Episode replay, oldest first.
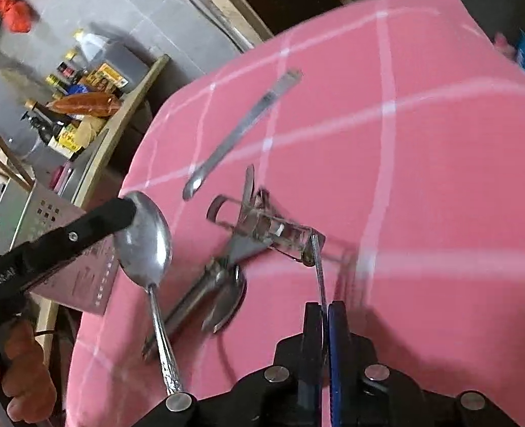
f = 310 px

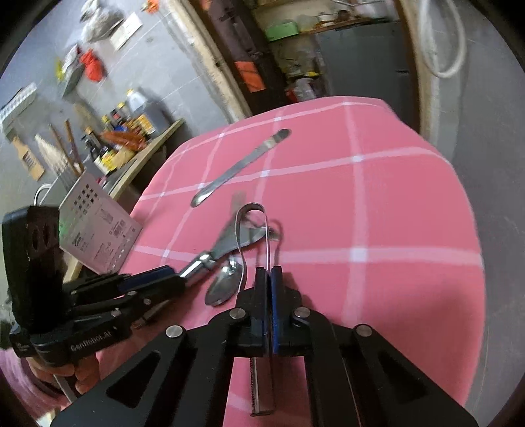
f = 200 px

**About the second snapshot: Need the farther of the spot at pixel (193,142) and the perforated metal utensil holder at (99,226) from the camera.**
I'd go with the spot at pixel (193,142).

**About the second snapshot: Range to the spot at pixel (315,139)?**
Roughly 210 mm.

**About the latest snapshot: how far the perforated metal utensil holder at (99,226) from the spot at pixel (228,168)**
Looks like 205 mm.

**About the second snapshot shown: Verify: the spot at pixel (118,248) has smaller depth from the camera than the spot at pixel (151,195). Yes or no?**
yes

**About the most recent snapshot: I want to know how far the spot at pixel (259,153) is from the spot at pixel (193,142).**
The distance is about 206 mm.

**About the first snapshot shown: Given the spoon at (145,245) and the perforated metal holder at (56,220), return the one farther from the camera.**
The perforated metal holder, I'd say.

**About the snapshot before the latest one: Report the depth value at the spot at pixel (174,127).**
Around 375 mm.

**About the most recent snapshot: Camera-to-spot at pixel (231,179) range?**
244 mm, roughly.

